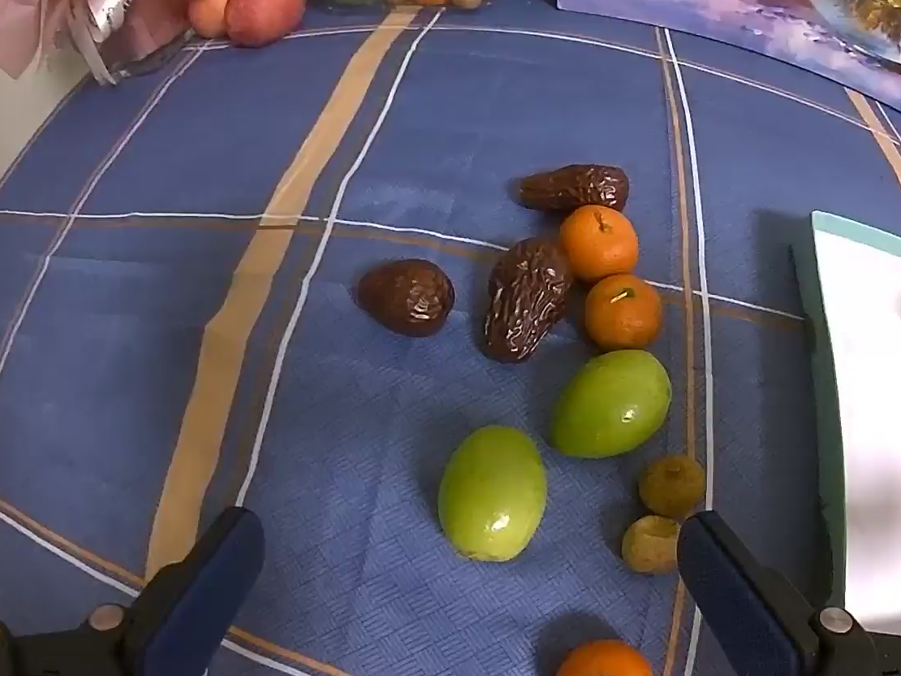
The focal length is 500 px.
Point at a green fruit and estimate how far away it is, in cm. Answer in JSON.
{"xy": [496, 483], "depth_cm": 16.9}
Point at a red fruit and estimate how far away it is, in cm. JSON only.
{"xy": [265, 7], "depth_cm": 32.6}
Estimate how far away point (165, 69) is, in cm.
36.8
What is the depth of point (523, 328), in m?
0.210
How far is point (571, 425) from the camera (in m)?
0.189
